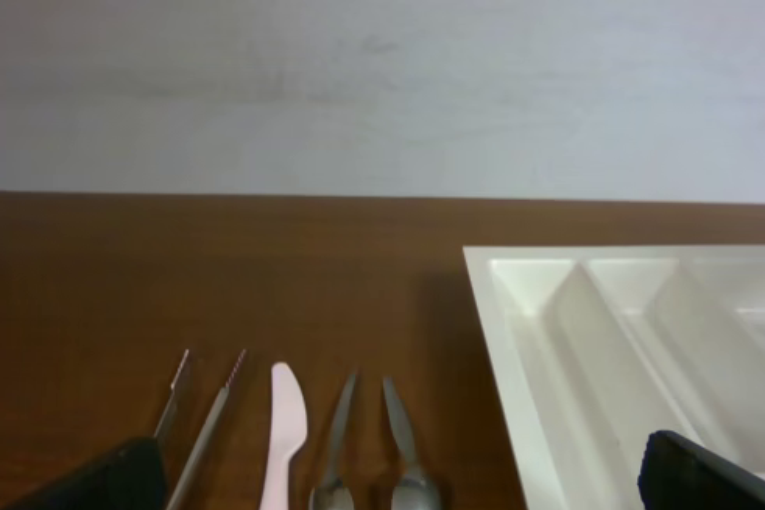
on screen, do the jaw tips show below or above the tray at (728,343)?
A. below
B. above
A. below
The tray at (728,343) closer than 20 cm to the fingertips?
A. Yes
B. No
B. No
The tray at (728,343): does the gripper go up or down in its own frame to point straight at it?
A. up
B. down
B. down
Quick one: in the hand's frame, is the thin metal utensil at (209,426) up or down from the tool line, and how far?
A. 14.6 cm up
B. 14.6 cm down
B. 14.6 cm down
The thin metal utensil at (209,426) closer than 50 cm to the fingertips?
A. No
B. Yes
B. Yes
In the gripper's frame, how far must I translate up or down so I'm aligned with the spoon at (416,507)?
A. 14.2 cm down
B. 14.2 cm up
A. 14.2 cm down
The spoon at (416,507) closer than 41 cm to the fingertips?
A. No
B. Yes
B. Yes
